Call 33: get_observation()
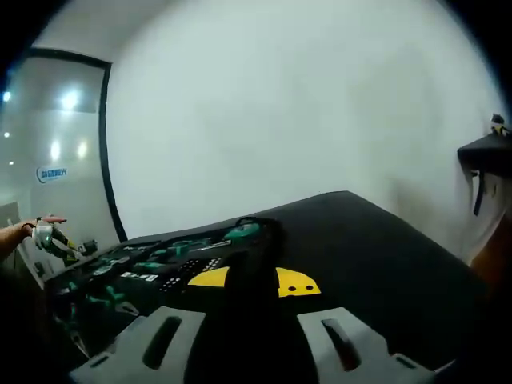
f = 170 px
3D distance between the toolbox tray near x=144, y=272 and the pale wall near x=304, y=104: 24.1 inches
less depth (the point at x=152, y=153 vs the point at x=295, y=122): The point at x=295, y=122
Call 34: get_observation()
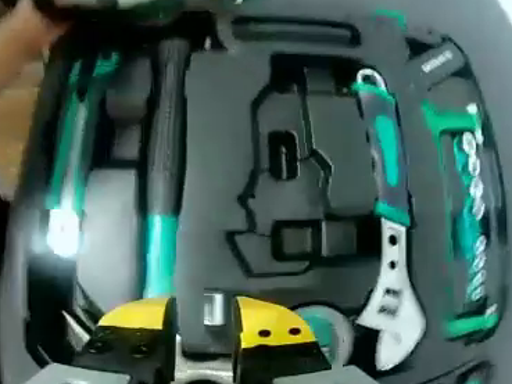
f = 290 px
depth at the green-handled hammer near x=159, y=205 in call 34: 6.3 inches
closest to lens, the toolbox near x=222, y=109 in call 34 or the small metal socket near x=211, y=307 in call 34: The small metal socket
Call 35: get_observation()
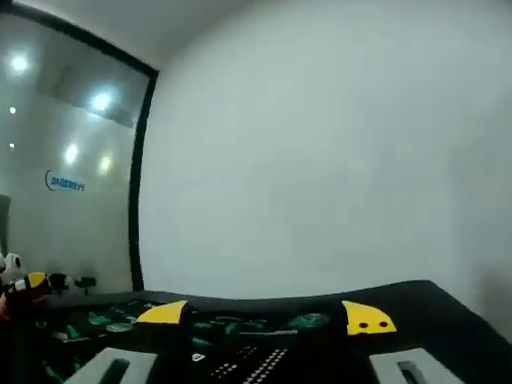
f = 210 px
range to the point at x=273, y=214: 26.1 inches
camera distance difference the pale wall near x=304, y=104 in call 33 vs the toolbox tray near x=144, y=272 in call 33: 11.7 inches
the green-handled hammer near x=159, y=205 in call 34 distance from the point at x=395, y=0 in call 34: 13.3 inches
